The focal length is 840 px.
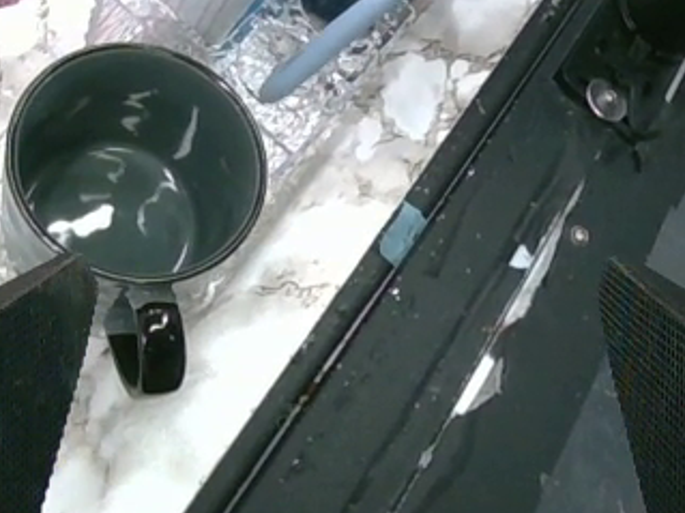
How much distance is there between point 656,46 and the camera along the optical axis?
1.761ft

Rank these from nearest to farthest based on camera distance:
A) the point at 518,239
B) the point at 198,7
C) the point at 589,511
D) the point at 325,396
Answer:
1. the point at 198,7
2. the point at 325,396
3. the point at 589,511
4. the point at 518,239

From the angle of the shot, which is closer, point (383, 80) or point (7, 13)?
point (7, 13)

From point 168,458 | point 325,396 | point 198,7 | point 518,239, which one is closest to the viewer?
point 198,7

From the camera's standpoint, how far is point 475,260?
45.3cm

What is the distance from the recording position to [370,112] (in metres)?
0.451

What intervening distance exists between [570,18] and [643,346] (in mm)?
459

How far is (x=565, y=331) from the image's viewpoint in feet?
1.514

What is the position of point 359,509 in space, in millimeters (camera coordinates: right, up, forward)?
(8, -112, 389)

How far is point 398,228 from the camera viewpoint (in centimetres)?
44.2

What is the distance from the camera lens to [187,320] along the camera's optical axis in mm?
382

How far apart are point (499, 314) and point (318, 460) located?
126 millimetres

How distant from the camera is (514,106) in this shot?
497mm

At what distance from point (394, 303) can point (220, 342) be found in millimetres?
92

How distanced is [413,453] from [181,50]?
0.215 m

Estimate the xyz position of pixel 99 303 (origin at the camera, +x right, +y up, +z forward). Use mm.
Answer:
(-86, -16, 306)

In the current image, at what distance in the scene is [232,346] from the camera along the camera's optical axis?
0.387 m

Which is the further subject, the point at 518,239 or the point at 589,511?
the point at 518,239

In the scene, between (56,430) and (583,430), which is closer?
(56,430)

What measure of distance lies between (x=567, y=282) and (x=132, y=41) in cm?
27.9

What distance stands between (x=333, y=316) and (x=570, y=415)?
0.139 meters

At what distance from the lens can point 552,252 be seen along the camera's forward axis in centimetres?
47.4

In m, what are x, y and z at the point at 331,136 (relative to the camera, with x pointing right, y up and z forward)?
(-0.005, 0.063, 0.438)
